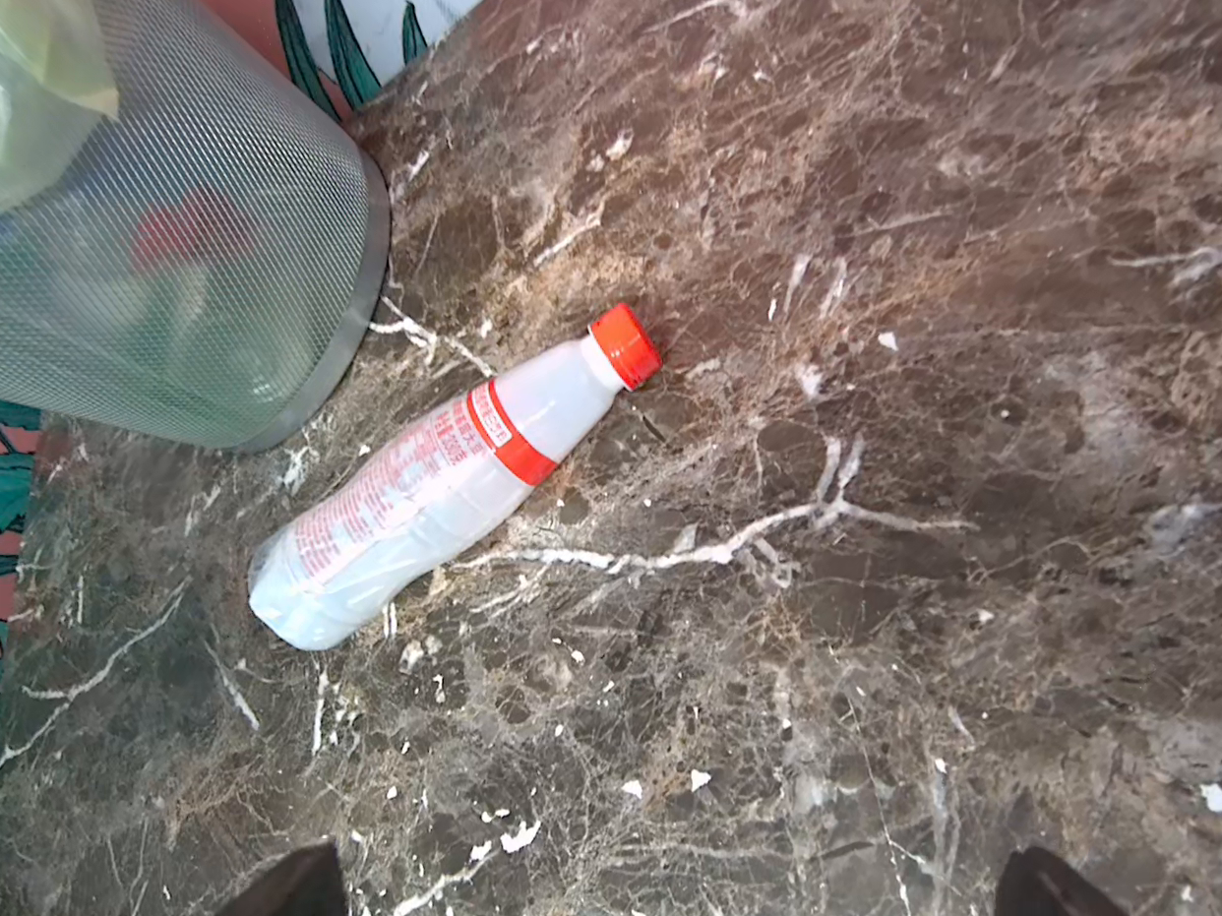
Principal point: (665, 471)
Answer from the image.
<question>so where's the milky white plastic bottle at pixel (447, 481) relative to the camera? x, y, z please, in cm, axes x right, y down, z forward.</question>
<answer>[-8.8, -0.9, 26.8]</answer>
